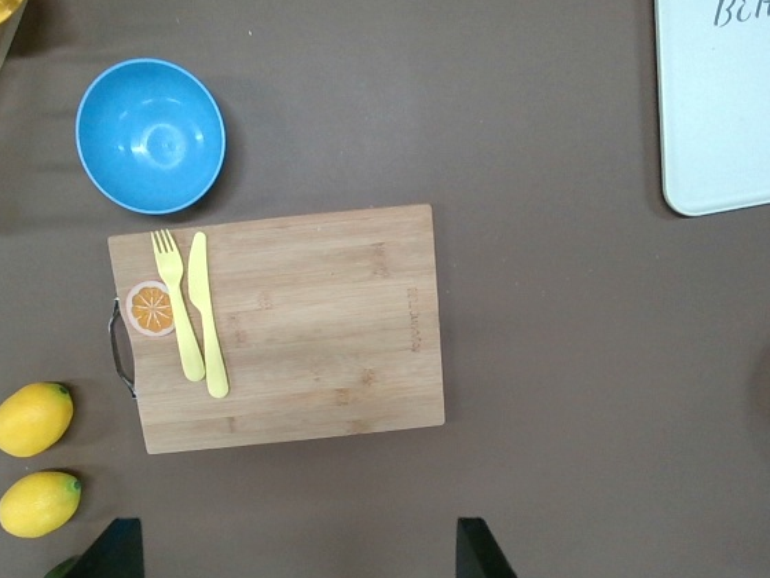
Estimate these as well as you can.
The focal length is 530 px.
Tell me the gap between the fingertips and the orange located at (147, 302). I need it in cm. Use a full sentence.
The orange located at (147, 302) sits 42.9 centimeters from the gripper's fingertips.
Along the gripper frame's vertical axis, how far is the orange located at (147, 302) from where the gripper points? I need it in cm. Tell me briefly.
Go 5.5 centimeters up.
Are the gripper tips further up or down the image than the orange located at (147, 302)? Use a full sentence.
In the image, the gripper tips appear further down.
